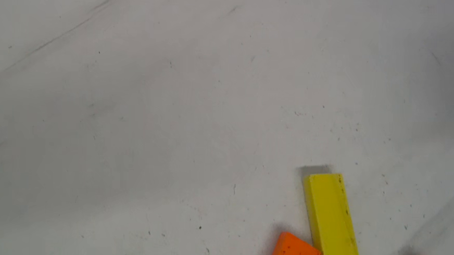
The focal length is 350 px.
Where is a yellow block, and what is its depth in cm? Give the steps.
Position in the image: (332, 238)
Edges: (313, 242), (355, 235)
Apparent size = √((355 - 313)² + (242 - 235)²) = 43 px
True size ≈ 3.3 cm
Distance = focal length · true size / apparent size = 350 · 3.3 / 43 = 26.9 cm
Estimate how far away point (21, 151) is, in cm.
26.8
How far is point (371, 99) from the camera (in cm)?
32.7
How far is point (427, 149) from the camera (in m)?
0.32
